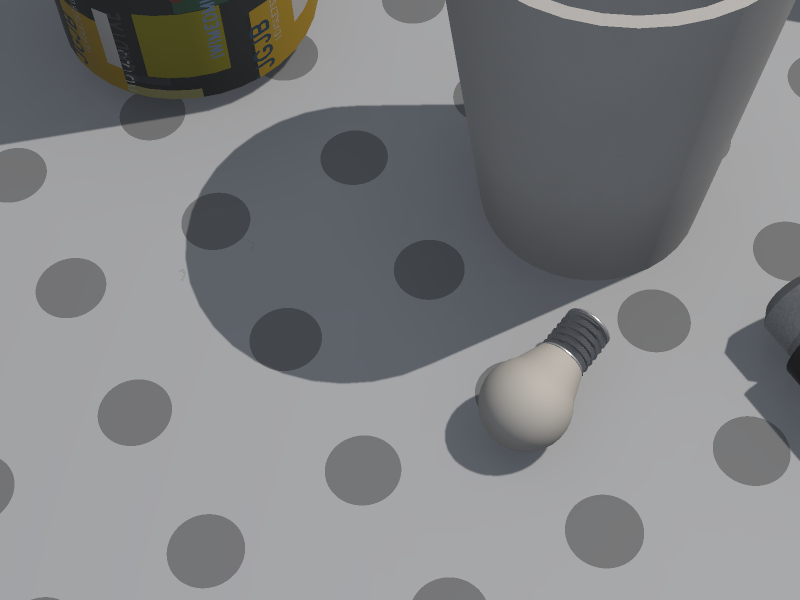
**I want to know how far the spot at pixel column 658, row 251 is from the camera.
[1] 358 mm
[2] 226 mm**
[1] 358 mm

**Kindly provide the distance between the spot at pixel column 312, row 441 and the spot at pixel column 63, row 276.
[1] 51 mm
[2] 119 mm
[3] 78 mm**
[3] 78 mm

**How far apart are the bulb at column 541, row 385 and the spot at pixel column 633, row 115 in real space, point to point?
[1] 65 mm
[2] 35 mm
[3] 10 mm
[4] 19 mm**
[1] 65 mm

**How much farther than the bulb at column 541, row 385 is the spot at pixel column 444, row 35 from the camera?
[1] 156 mm
[2] 80 mm
[3] 306 mm
[4] 41 mm**
[2] 80 mm

**Which sits closer to the camera, the spot at pixel column 633, row 115 or the spot at pixel column 761, row 106, in this frame?
[1] the spot at pixel column 633, row 115
[2] the spot at pixel column 761, row 106**
[1] the spot at pixel column 633, row 115

